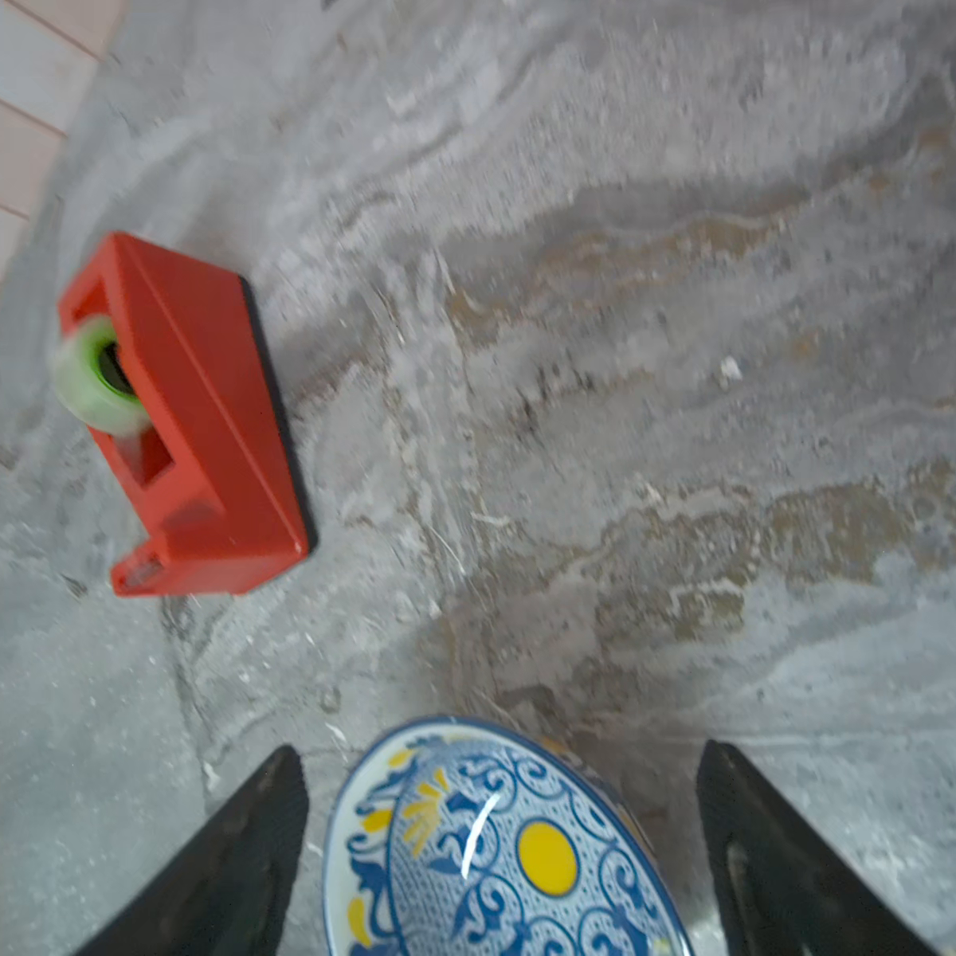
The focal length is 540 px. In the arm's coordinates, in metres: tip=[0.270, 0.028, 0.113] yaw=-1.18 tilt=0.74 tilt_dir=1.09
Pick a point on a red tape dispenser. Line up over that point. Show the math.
Red tape dispenser: at (189, 413)
Going straight down, the gripper lands at: (669, 653)
Gap right in the image ≈ -0.194 m
Gap up in the image ≈ 0.084 m
Image right, in the arm's axes = (cos(yaw), sin(yaw)) = (cos(-1.18), sin(-1.18)) = (0.381, -0.925)
Image up, in the arm's axes = (-sin(yaw), cos(yaw)) = (0.925, 0.381)
Move = gap right × image right + gap up × image up = -0.194 × (0.381, -0.925) + 0.084 × (0.925, 0.381) = (0.004, 0.211) m
Goal = tip + move = (0.270, 0.028) + (0.004, 0.211) = (0.274, 0.239) m
Length of the move = √(0.004² + 0.211²) = 0.211 m
Lined up already (within 0.02 m)? 0.211 ≥ 0.02, so no
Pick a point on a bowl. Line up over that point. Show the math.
Bowl: at (503, 852)
Going straight down, the gripper lands at: (669, 653)
Gap right in the image ≈ -0.059 m
Gap up in the image ≈ -0.072 m
Image right, in the arm's axes = (cos(yaw), sin(yaw)) = (cos(-1.18), sin(-1.18)) = (0.381, -0.925)
Image up, in the arm's axes = (-sin(yaw), cos(yaw)) = (0.925, 0.381)
Move = gap right × image right + gap up × image up = -0.059 × (0.381, -0.925) + (-0.072) × (0.925, 0.381) = (-0.089, 0.027) m
Goal = tip + move = (0.270, 0.028) + (-0.089, 0.027) = (0.181, 0.055) m
Length of the move = √((-0.089)² + 0.027²) = 0.093 m
Lined up already (within 0.02 m)? 0.093 ≥ 0.02, so no
